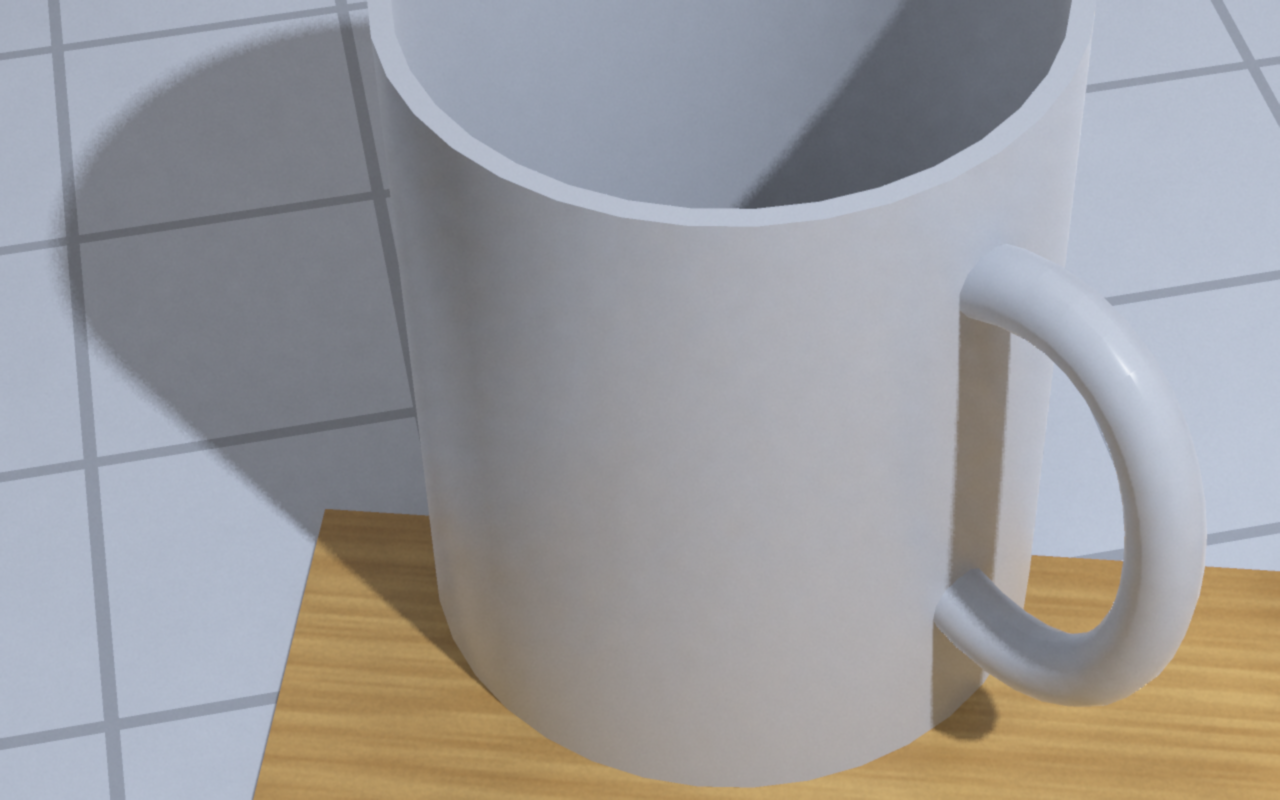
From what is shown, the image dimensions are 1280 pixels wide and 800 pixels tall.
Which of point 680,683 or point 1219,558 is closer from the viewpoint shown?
point 680,683

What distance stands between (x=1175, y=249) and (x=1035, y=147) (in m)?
0.147

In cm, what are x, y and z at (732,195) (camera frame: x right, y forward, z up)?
(1.4, 43.6, 3.2)

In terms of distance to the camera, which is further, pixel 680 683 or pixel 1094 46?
pixel 1094 46

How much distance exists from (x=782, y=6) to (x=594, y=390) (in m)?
0.088

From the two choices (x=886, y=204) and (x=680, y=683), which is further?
(x=680, y=683)

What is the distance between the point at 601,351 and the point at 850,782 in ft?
0.303

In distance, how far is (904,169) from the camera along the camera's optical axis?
420mm

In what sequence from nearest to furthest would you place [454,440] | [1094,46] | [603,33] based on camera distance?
[454,440]
[603,33]
[1094,46]

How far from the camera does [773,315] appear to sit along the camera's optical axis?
331 mm

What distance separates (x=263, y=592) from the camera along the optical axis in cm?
42.8

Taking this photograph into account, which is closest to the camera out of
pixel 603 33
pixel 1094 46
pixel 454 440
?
pixel 454 440

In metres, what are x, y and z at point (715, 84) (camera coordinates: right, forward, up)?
(0.011, 0.420, 0.048)

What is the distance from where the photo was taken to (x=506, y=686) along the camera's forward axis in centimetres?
40.6

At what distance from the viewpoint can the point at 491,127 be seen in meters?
0.404

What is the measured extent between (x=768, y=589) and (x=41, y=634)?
122 mm

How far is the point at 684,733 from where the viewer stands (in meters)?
0.392

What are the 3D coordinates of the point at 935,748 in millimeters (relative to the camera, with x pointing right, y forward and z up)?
(43, 404, -50)

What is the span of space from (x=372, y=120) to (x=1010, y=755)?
0.176 meters

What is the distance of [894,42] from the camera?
404mm

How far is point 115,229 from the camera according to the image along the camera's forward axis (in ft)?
1.594

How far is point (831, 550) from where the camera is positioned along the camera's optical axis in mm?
365
